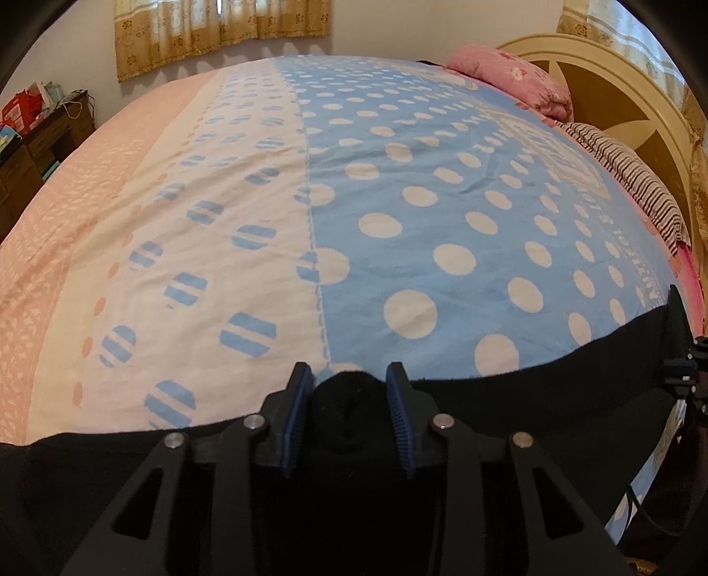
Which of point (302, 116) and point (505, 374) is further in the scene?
point (302, 116)

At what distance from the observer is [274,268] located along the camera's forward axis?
0.156 meters

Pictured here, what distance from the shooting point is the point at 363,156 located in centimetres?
23.8

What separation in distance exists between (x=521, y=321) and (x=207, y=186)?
0.866ft

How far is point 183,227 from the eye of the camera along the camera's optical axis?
0.172m

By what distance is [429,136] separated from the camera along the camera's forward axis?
0.935ft

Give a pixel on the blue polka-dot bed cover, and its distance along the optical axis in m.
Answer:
(421, 200), 0.205 m

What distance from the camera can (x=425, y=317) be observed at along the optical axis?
0.477 ft

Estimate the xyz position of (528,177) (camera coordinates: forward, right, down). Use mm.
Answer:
(263, 235, -161)

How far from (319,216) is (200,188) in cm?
11.7

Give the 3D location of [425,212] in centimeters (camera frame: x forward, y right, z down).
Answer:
(19.6, 6.1, -7.0)

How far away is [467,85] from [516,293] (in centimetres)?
92.7

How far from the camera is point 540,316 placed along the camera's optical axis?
0.491ft

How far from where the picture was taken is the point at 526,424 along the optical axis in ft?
0.343

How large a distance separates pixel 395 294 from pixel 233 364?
0.095 meters

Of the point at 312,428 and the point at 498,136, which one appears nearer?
the point at 312,428

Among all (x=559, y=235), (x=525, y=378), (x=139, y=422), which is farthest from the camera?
(x=559, y=235)

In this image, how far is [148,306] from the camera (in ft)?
0.444
